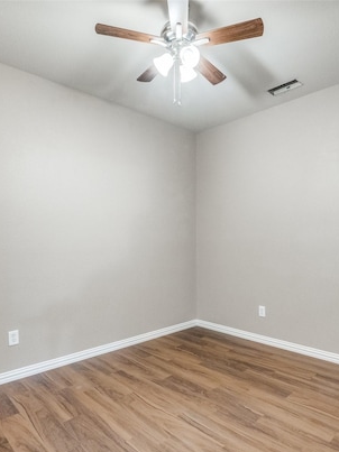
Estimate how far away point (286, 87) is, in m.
2.854
